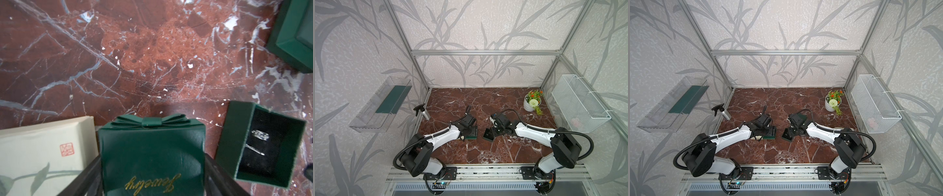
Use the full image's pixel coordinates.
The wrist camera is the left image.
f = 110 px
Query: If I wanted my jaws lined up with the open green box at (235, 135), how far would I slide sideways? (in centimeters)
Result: Should be 10 centimeters right.
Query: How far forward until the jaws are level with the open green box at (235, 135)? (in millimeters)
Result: 36 millimeters from the fingertips.
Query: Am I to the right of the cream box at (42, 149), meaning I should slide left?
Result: Yes.
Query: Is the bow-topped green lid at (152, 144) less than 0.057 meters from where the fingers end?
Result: Yes.
